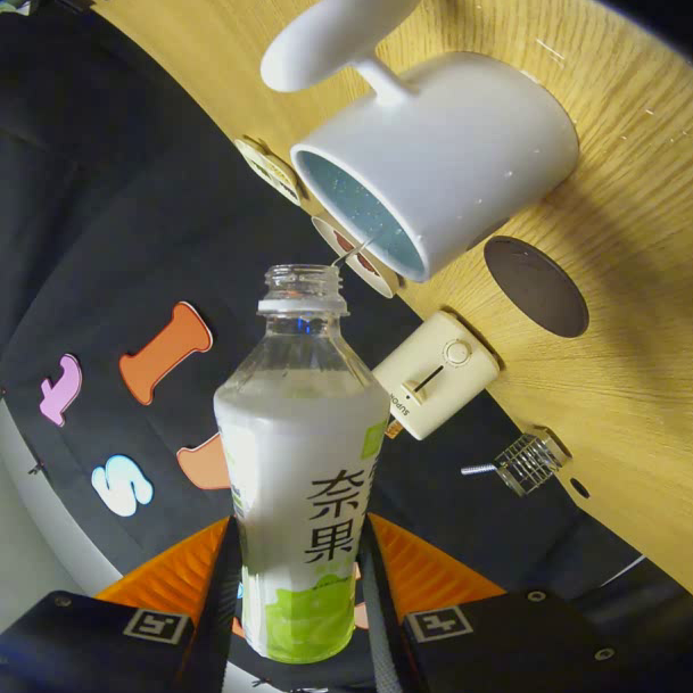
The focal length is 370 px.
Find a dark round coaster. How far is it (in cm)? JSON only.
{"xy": [531, 280], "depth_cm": 19.2}
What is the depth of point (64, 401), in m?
1.084
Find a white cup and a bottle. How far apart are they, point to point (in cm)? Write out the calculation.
White cup: at (445, 151), depth ≈ 7.8 cm
Bottle: at (304, 396), depth ≈ 9.8 cm
Gap in the image plane ≈ 8.3 cm
Depth gap = 9.8 - 7.8 = 2.0 cm
Straight-line distance = sqrt(gap in the image plane^2 + depth gap^2) = sqrt(8.3^2 + 2.0^2) = 8.5 cm
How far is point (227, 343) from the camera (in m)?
0.838
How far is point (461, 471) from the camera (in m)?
0.689
